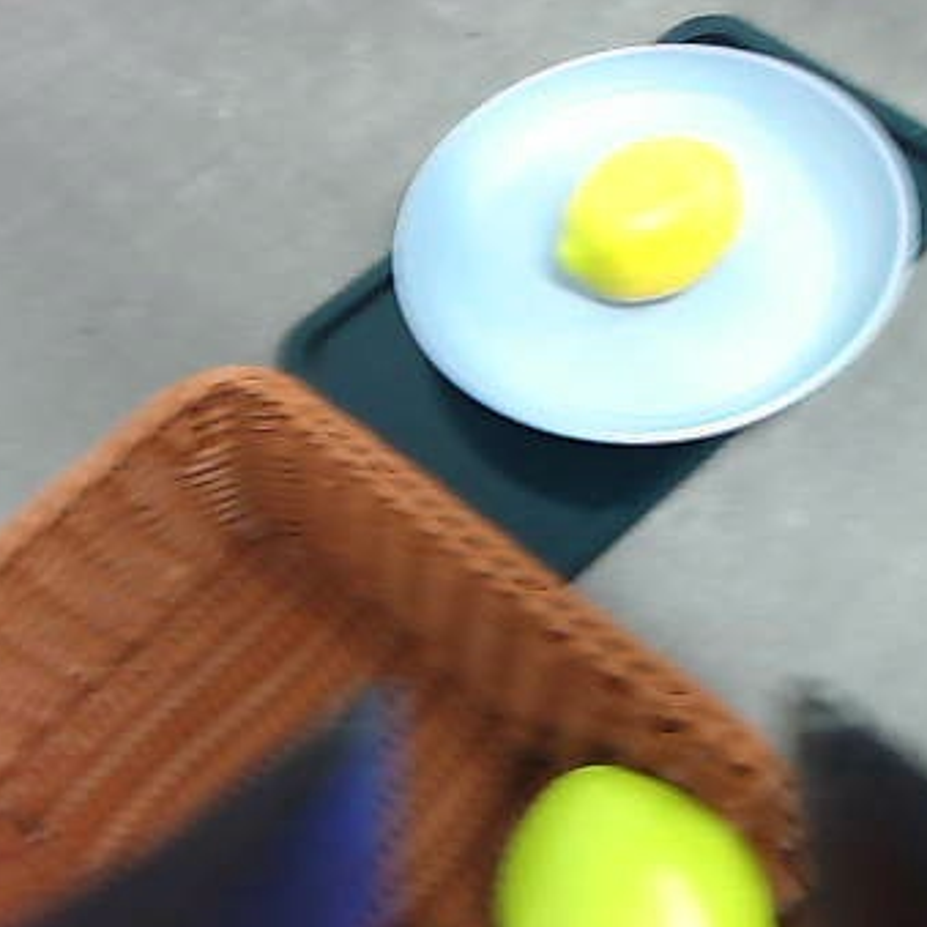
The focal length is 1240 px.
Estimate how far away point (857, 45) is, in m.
0.57
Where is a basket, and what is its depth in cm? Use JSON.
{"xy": [53, 690], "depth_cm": 43.1}
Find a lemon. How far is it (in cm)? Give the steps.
Pixel: (649, 217)
Endpoints: (601, 296), (704, 142)
Size in the image = sqrt((704 - 601)^2 + (296 - 142)^2) = 185 px
Real size: about 7.0 cm
Depth = focal length * real size / size in the image = 1240 * 7.0 / 185 = 46.9 cm
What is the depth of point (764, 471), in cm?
46.1
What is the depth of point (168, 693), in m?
0.43
